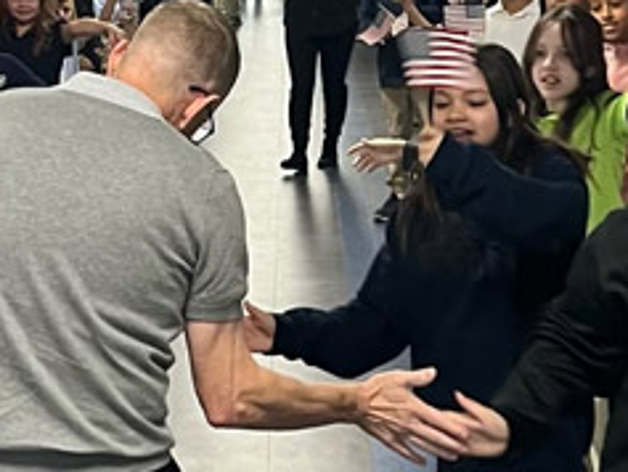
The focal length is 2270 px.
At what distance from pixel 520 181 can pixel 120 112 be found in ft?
2.52

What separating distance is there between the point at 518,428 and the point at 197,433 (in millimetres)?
4335

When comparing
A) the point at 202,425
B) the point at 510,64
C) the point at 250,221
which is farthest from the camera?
the point at 250,221

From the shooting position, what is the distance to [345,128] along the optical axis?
55.2 feet

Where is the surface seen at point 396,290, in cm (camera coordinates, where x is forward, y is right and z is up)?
(422, 15, -10)

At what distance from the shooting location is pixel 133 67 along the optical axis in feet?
12.6

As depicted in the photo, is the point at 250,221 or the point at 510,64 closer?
the point at 510,64

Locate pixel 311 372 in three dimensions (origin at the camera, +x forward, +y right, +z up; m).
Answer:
(8.40, -0.01, -0.50)

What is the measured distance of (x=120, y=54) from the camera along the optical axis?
3981 millimetres

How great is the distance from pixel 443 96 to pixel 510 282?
38 cm

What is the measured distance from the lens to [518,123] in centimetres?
428

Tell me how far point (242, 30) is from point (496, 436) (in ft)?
81.4

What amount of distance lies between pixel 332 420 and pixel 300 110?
1041 centimetres

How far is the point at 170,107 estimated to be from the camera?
384 centimetres

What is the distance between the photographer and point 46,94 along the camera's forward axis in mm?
3757

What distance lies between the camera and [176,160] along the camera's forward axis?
3698 mm

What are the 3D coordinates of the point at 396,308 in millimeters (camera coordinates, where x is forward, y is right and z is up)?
(4227, 153, -136)

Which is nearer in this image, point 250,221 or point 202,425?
point 202,425

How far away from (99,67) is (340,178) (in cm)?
278

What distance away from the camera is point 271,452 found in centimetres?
743

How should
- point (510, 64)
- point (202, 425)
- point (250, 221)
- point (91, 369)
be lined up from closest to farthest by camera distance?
point (91, 369)
point (510, 64)
point (202, 425)
point (250, 221)

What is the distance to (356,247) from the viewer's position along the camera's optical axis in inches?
448

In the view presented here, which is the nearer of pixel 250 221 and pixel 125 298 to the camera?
pixel 125 298
